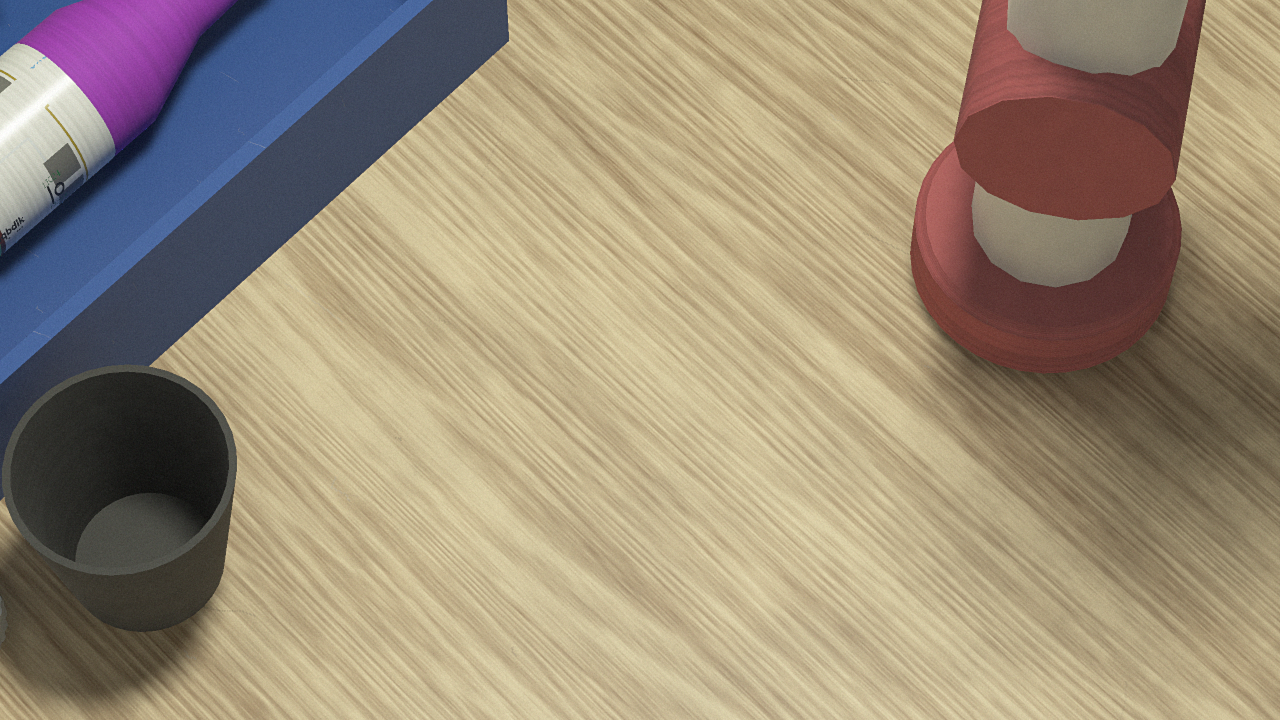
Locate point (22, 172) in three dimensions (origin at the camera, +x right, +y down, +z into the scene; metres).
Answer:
(-0.244, -0.074, 1.350)

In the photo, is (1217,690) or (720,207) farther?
(720,207)

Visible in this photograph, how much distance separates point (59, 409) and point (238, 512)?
94 mm

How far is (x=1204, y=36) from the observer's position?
1.44 meters

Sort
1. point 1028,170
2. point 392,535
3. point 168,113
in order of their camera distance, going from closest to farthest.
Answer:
point 1028,170
point 392,535
point 168,113

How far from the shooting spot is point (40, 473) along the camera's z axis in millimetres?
1286

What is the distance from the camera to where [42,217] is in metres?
1.37

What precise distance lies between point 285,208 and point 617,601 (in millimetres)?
211

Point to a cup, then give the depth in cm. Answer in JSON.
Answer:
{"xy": [126, 492], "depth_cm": 133.5}

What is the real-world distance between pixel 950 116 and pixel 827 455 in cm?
16.7

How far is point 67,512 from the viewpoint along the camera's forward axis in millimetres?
1314

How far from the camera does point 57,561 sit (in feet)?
4.07

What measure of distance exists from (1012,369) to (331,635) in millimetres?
291

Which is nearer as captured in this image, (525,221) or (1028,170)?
(1028,170)

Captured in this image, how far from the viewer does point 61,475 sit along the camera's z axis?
4.269ft

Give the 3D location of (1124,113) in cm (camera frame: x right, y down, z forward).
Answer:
(17.1, -8.7, 120.7)

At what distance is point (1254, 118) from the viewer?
4.674 feet

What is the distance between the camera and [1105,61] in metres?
1.20
